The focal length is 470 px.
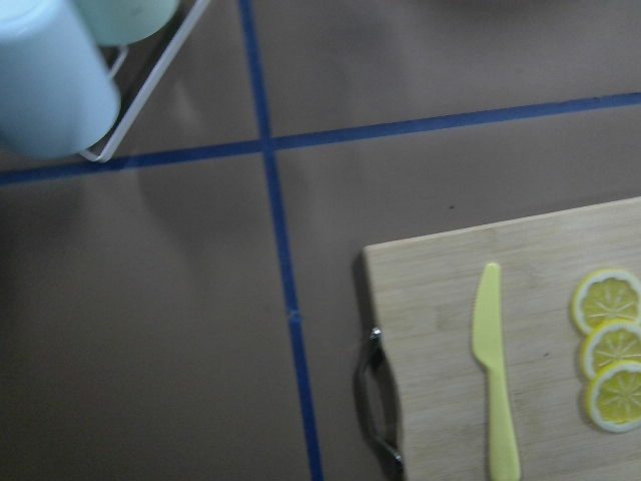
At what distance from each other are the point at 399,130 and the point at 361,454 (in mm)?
260

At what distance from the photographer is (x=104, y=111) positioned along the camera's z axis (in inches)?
10.46

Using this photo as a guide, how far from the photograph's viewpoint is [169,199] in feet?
1.182

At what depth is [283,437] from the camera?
0.370 meters

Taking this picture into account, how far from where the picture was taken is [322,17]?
36.2 centimetres

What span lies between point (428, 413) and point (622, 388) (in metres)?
0.157

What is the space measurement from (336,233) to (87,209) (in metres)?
0.192

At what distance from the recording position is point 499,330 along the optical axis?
14.27 inches

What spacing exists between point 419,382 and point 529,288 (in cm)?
11.3

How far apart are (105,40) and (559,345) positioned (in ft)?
1.249

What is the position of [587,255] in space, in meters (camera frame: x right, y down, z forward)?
(0.209, 0.009, 0.364)

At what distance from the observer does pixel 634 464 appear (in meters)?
0.374

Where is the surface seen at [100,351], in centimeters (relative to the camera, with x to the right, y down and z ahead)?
(-17.0, 8.4, 36.0)

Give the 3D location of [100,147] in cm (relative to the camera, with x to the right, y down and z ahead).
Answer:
(-16.7, -7.2, 35.3)

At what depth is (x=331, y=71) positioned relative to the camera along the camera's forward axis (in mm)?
364

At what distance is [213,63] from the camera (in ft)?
1.178

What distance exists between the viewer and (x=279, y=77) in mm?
362

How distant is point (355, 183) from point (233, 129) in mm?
103
